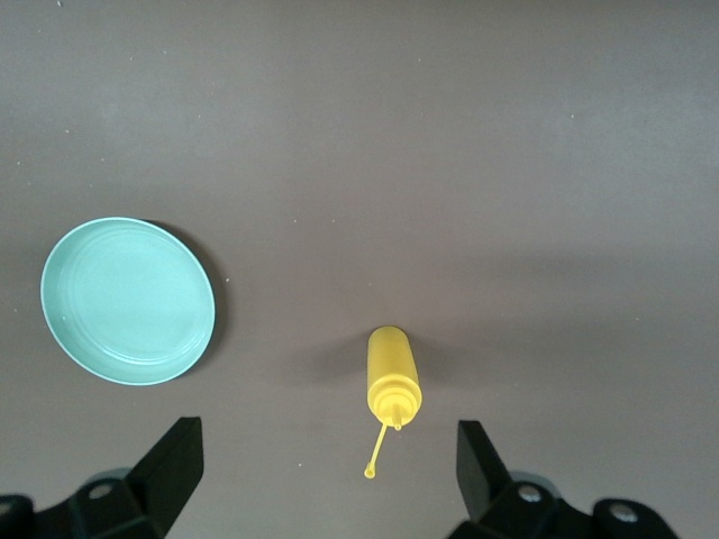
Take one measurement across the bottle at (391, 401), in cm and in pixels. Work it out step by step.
Physical size ≈ 4.8 cm
Edge pixels: (368, 401), (422, 402)
Size in pixels = √((422 − 368)² + (402 − 401)²) = 54 px
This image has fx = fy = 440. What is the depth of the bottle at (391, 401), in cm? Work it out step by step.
Depth = focal length × physical size ÷ size in pixels = 440 × 4.8 ÷ 54 = 39.1 cm
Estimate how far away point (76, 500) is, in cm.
10.2
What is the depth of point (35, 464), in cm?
56.6
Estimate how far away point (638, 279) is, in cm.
49.1
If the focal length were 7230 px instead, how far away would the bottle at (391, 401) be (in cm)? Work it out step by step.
Depth = focal length × physical size ÷ size in pixels = 7230 × 4.8 ÷ 54 = 642.7 cm
